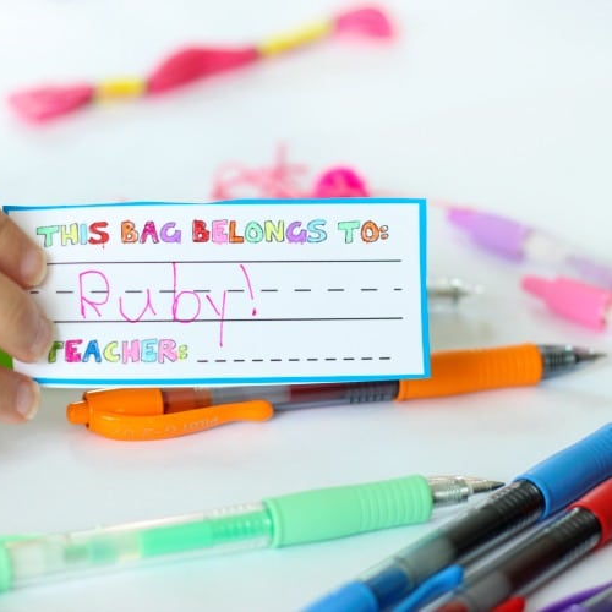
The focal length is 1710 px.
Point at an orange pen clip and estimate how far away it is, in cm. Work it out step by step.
Position in the image: (156, 416)
Edges: (67, 414), (273, 414)
Size in pixels = 273 - 67 = 206 px
Real size ≈ 5.0 cm
Depth = focal length × real size / size in pixels = 1710 × 5.0 / 206 = 41.5 cm
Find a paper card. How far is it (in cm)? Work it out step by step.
Position in the image: (230, 290)
Edges: (32, 290), (421, 290)
Size in pixels = 421 - 32 = 389 px
Real size ≈ 9.3 cm
Depth = focal length × real size / size in pixels = 1710 × 9.3 / 389 = 40.9 cm
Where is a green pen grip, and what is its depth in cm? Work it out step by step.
Position in the image: (349, 509)
Edges: (273, 522), (432, 496)
Size in pixels = √((432 - 273)² + (522 - 496)²) = 161 px
Real size ≈ 3.6 cm
Depth = focal length × real size / size in pixels = 1710 × 3.6 / 161 = 38.2 cm
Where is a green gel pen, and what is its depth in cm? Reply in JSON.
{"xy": [191, 535], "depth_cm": 37.5}
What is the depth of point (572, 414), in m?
0.431
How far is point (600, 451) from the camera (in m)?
0.398
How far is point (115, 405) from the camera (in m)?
0.419
